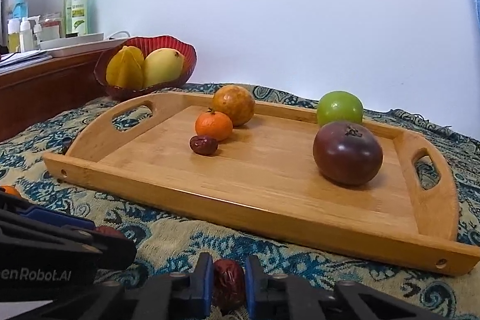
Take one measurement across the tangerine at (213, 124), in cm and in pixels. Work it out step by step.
Physical size ≈ 4.0 cm
Endpoints: (196, 119), (232, 130)
Size in the image = √((232 - 196)² + (130 - 119)²) = 38 px
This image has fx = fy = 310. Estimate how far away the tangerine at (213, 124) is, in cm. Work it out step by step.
Depth = focal length · physical size / size in the image = 310 · 4.0 / 38 = 32.6 cm
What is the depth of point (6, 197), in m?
0.137
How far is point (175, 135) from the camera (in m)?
0.350
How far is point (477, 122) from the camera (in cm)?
56.9
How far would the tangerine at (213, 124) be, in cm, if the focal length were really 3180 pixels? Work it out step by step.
Depth = focal length · physical size / size in the image = 3180 · 4.0 / 38 = 334.7 cm
